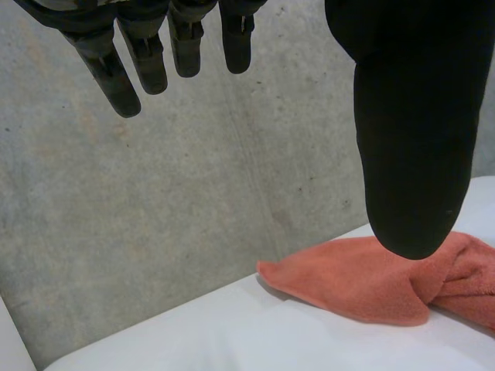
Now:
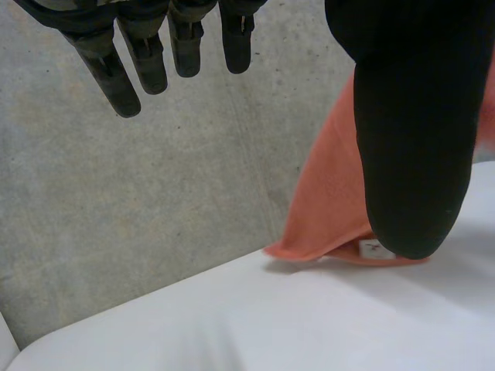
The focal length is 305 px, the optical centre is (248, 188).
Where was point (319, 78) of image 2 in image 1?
[318, 103]
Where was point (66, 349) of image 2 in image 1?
out of view
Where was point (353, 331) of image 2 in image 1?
[356, 354]
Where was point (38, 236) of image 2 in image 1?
[54, 262]
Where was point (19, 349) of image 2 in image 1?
out of view
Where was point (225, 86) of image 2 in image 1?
[229, 114]
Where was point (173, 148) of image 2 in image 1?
[181, 175]
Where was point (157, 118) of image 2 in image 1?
[165, 147]
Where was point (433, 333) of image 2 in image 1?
[430, 356]
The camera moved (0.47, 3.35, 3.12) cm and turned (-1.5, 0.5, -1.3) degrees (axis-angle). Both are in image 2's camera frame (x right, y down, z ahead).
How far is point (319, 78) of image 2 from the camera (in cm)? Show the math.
Match in image 1: (318, 103)
Lens distortion: small
Without the rotation = (318, 103) rotated by (1.5, -0.5, 1.3) degrees = (318, 96)
Disparity in y = 96 - 78 = 18 px
Pixels from centre = 96 - 188 = -92 px
Depth = (focal length * move down - pixels from centre * move ahead) / disparity = (305 * 3.35 - (-92) * 3.12) / 18 = (1021.75 - (-287.04)) / 18 = 1308.79 / 18 = 72.7 cm
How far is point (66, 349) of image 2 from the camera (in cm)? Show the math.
Match in image 1: out of view, so can't triangulate
Estimated depth ≈ 52.8 cm
